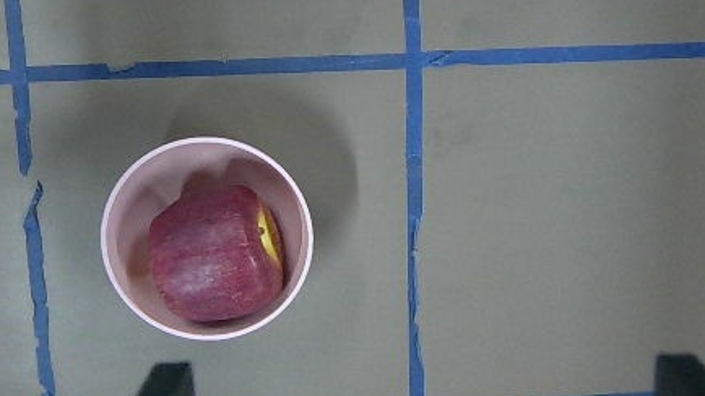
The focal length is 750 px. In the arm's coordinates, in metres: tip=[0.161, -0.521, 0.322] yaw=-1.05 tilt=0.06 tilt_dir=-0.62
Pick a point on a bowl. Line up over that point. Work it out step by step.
Bowl: at (195, 163)
Going straight down, the gripper lands at: (360, 156)
Gap right in the image ≈ -0.102 m
Gap up in the image ≈ 0.000 m
Image right, in the arm's axes = (cos(yaw), sin(yaw)) = (cos(-1.05), sin(-1.05)) = (0.498, -0.867)
Image up, in the arm's axes = (-sin(yaw), cos(yaw)) = (0.867, 0.498)
Move = gap right * image right + gap up * image up = -0.102 * (0.498, -0.867) + 0.000 * (0.867, 0.498) = (-0.051, 0.088) m
Target = tip + move = (0.161, -0.521) + (-0.051, 0.088) = (0.110, -0.433) m
Distance to move = sqrt((-0.051)^2 + 0.088^2) = 0.102 m
Lined up before the move (within 0.02 m)? 0.102 >= 0.02, so no
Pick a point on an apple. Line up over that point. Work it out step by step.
Apple: at (215, 244)
Going straight down, the gripper lands at: (360, 156)
Gap right in the image ≈ -0.085 m
Gap up in the image ≈ -0.039 m
Image right, in the arm's axes = (cos(yaw), sin(yaw)) = (cos(-1.05), sin(-1.05)) = (0.498, -0.867)
Image up, in the arm's axes = (-sin(yaw), cos(yaw)) = (0.867, 0.498)
Move = gap right * image right + gap up * image up = -0.085 * (0.498, -0.867) + (-0.039) * (0.867, 0.498) = (-0.076, 0.054) m
Target = tip + move = (0.161, -0.521) + (-0.076, 0.054) = (0.085, -0.467) m
Distance to move = sqrt((-0.076)^2 + 0.054^2) = 0.093 m
Lined up before the move (within 0.02 m)? 0.093 >= 0.02, so no
